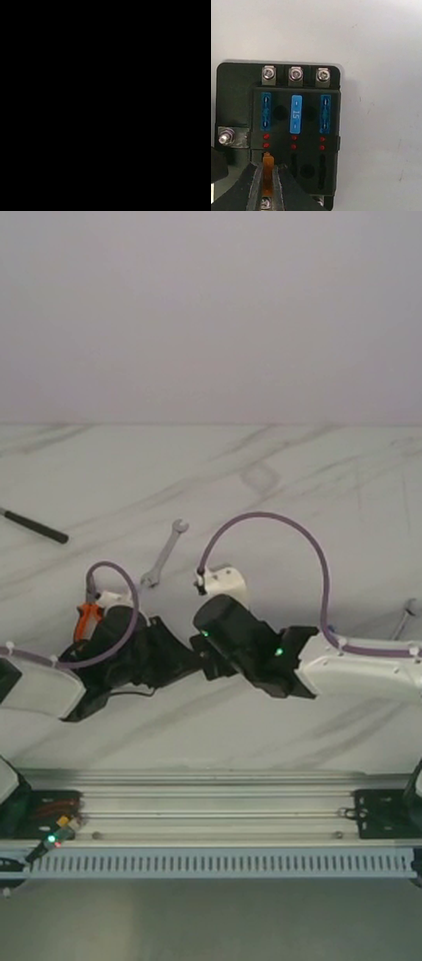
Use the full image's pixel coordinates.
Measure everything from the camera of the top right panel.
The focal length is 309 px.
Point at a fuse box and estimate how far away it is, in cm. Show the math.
Location: (290, 135)
Edges: (215, 132), (340, 137)
Size in pixels = √((340 − 215)² + (137 − 132)²) = 125 px
Actual size ≈ 7.0 cm
Depth = focal length × actual size / size in pixels = 309 × 7.0 / 125 = 17.3 cm
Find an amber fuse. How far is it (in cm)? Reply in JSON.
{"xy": [269, 160], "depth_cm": 14.9}
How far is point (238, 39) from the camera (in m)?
0.180
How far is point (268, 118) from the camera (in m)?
0.165
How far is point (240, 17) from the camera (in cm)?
17.9
